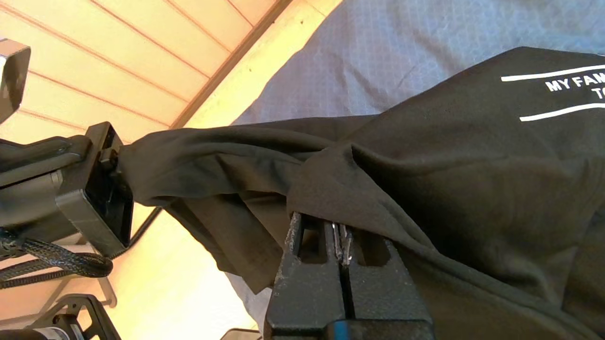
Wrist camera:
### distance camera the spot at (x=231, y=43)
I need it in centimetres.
112.0 cm

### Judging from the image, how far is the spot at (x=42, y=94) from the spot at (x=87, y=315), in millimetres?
757 mm

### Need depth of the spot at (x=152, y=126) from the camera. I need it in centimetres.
118.0 cm

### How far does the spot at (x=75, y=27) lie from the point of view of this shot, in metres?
0.806 m

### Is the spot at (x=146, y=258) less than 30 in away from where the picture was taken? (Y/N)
N

